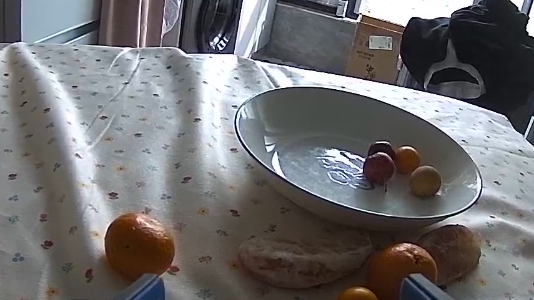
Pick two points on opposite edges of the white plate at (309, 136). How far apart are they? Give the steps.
True size ≈ 19.7 cm
Edge pixels: (234, 126), (478, 195)
Size in pixels = √((478 - 234)² + (195 - 126)²) = 254 px
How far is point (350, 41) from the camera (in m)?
2.761
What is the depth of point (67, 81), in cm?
45.2
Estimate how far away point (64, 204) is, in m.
0.279
